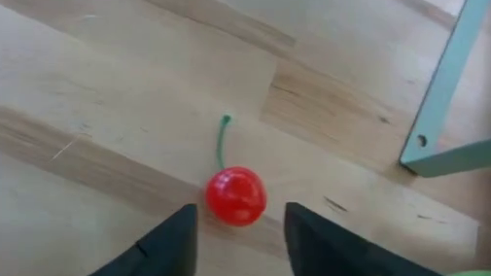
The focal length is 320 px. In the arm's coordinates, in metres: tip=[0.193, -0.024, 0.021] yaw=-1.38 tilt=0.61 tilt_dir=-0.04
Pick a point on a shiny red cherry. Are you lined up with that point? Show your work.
Shiny red cherry: pixel (235, 195)
Spot straight below the gripper: (235, 225)
Error right in the image ~ 0.000 m
Error up in the image ~ 0.012 m
Image right, in the arm's axes = (cos(yaw), sin(yaw)) = (cos(-1.38), sin(-1.38)) = (0.190, -0.982)
Image up, in the arm's axes = (-sin(yaw), cos(yaw)) = (0.982, 0.190)
Move = error right * image right + error up * image up = 0.000 * (0.190, -0.982) + 0.012 * (0.982, 0.190) = (0.012, 0.002) m
Target = tip + move = (0.193, -0.024) + (0.012, 0.002) = (0.205, -0.022) m
Distance to move = sqrt(0.012**2 + 0.002**2) = 0.012 m
Lined up (within 0.02 m)? 0.012 < 0.02, so yes
